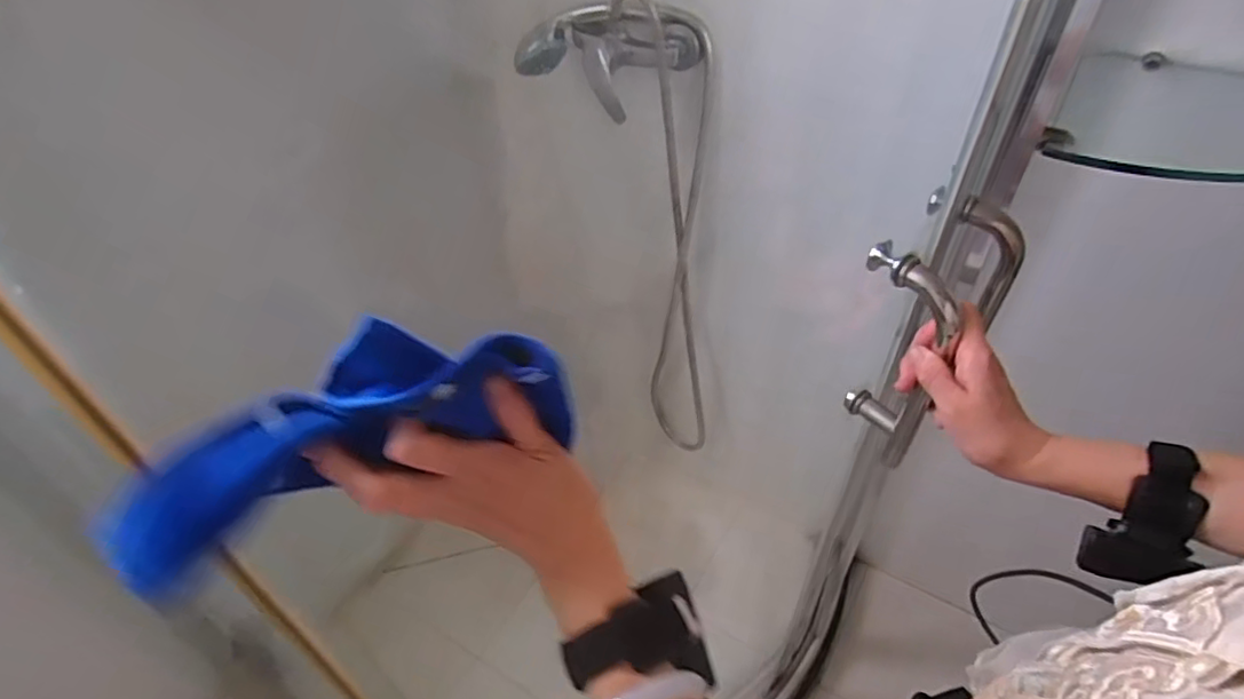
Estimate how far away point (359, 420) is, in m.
0.30
